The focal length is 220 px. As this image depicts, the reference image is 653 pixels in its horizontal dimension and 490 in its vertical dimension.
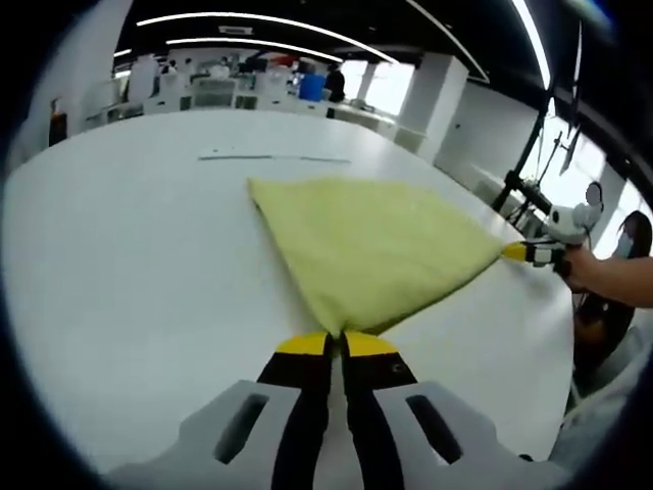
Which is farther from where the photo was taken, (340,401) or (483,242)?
(483,242)

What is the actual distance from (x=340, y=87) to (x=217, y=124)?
153.39 inches

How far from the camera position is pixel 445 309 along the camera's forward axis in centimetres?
17.1

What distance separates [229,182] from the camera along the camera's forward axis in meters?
0.24

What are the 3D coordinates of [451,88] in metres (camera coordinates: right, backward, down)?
(2.183, -2.873, -2.880)

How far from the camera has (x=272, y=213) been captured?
0.21 m

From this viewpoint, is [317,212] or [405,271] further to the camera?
[317,212]

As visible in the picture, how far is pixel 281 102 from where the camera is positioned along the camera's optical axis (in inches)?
71.17

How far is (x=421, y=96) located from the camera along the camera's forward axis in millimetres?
3211

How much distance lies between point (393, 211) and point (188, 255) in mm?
237

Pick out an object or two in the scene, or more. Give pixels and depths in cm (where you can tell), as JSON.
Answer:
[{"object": "white table", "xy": [133, 265]}, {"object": "pale yellow garment", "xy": [378, 250], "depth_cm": 19.6}]

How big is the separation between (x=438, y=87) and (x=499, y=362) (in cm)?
435.5

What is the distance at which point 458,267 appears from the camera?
0.22 metres

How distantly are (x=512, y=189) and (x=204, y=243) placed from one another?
917 millimetres

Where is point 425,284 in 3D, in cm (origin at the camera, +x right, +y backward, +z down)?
(8.1, -18.0, 3.8)

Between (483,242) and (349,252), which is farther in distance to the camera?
(483,242)

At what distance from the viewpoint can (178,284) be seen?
0.402 feet

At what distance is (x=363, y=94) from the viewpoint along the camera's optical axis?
4909 mm
